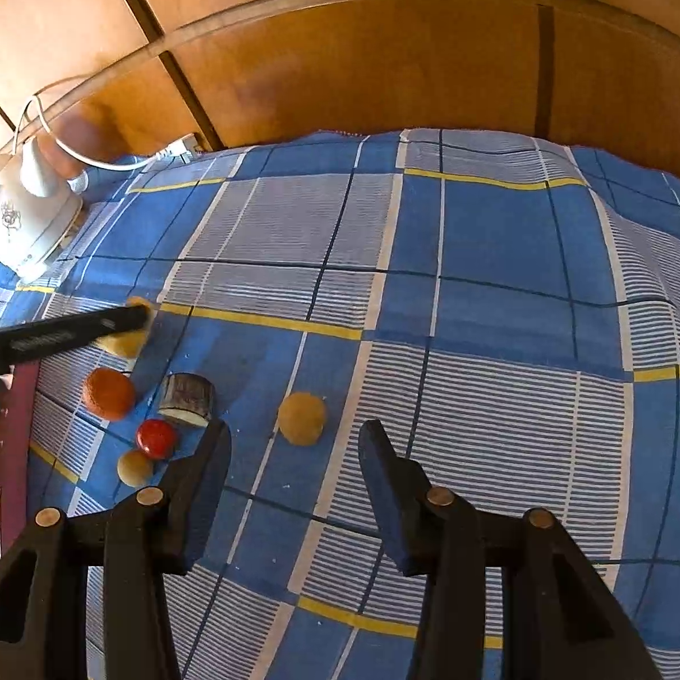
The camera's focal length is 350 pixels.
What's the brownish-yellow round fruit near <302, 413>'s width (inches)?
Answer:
Somewhere near 1.0 in.
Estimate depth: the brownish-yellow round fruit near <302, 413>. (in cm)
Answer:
I'd say 17.9 cm.
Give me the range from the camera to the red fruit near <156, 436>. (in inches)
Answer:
It's about 7.8 in away.
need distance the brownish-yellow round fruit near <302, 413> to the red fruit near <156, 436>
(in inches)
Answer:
About 3.6 in, straight-line.
